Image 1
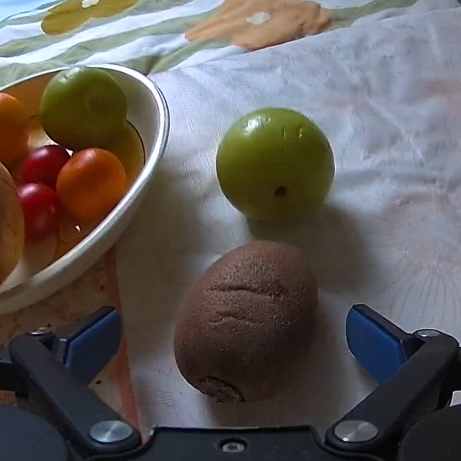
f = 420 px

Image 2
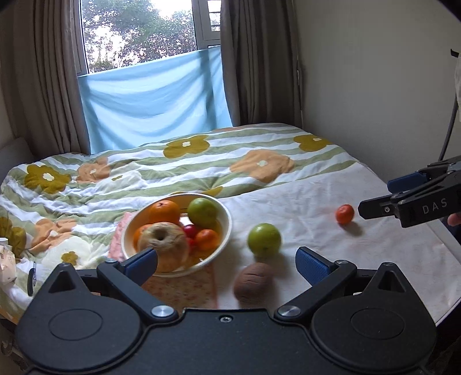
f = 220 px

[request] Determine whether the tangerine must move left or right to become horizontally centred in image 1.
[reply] Right.
